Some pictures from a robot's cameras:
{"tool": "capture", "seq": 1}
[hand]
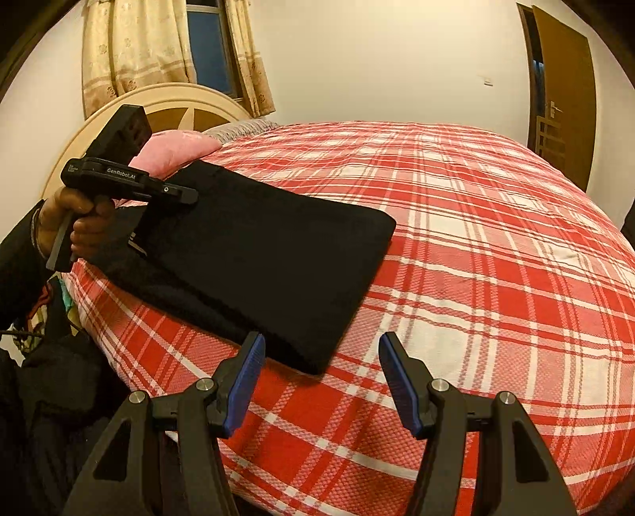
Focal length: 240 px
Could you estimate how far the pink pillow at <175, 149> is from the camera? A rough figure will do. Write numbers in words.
Seventy-eight centimetres.

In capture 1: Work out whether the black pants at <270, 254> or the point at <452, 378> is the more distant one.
The black pants at <270, 254>.

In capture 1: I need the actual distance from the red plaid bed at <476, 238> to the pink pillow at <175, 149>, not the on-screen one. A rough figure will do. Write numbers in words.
One hundred six centimetres.

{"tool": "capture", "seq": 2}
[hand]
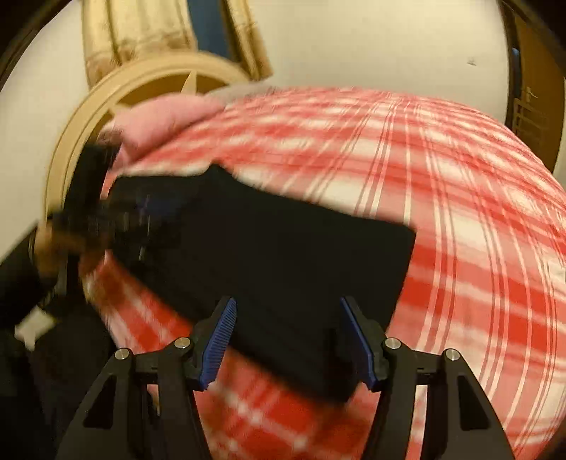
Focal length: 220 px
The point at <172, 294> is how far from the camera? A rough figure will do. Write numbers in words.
Twenty centimetres.

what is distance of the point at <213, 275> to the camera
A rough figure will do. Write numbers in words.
Twenty centimetres.

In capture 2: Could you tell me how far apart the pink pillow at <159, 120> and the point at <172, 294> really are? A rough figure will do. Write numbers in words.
Eighty centimetres.

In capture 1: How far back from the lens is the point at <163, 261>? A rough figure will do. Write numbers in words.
Twenty-two centimetres.

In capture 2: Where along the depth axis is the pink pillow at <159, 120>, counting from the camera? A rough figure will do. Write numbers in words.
Sixty-five centimetres.

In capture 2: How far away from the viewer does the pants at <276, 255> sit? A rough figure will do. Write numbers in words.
Twenty-one centimetres.

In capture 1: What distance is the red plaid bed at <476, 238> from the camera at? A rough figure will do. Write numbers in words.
Twenty-three centimetres.

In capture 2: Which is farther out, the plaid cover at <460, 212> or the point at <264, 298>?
The plaid cover at <460, 212>.

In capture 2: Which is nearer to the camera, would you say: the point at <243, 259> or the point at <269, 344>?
The point at <269, 344>.

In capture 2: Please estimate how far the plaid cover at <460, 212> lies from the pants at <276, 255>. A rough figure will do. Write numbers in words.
Twenty-three centimetres.

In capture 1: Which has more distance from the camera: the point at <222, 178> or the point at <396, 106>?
The point at <396, 106>.

